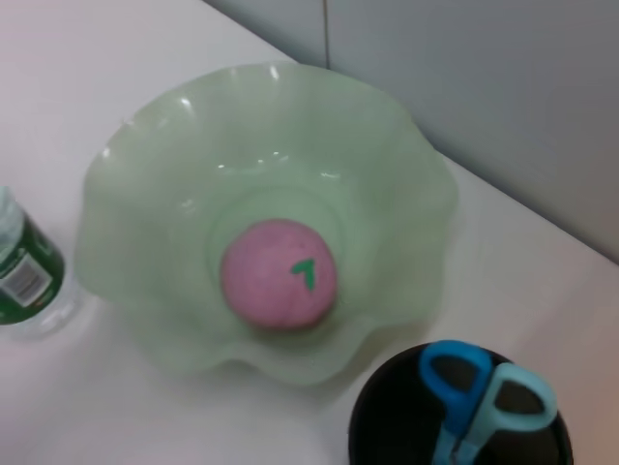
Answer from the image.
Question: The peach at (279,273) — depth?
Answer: 0.310 metres, roughly.

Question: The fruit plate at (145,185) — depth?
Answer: 0.373 metres, roughly.

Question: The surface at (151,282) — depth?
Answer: 0.341 metres, roughly.

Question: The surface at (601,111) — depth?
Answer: 0.319 metres, roughly.

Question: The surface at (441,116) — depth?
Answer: 0.410 metres, roughly.

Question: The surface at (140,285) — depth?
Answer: 0.331 metres, roughly.

